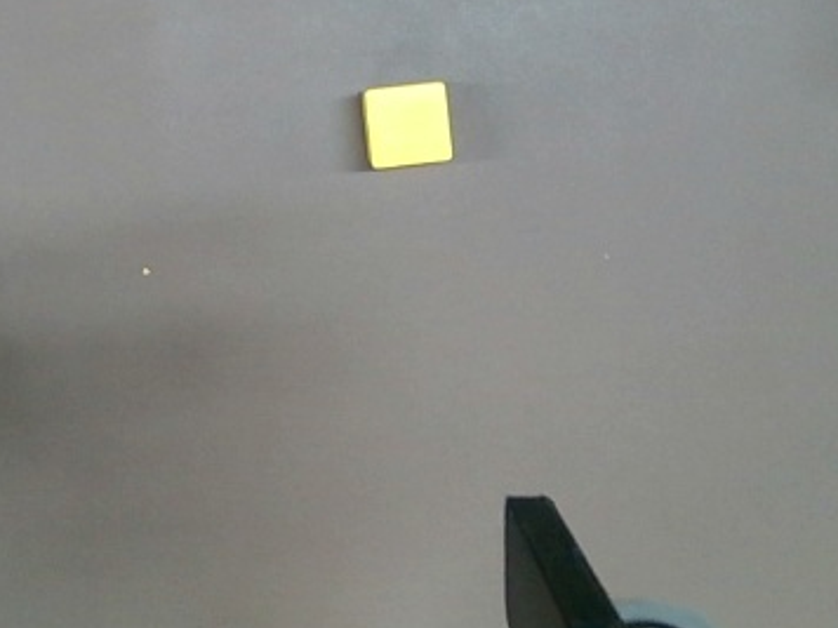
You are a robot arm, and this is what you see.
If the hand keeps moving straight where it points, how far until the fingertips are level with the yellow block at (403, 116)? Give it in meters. 0.42 meters in the pointing direction.
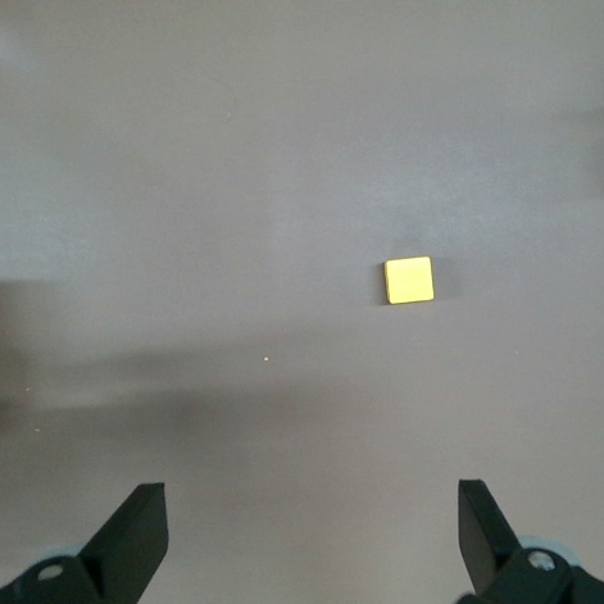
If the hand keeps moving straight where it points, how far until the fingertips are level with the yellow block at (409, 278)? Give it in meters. 0.42 meters in the pointing direction.
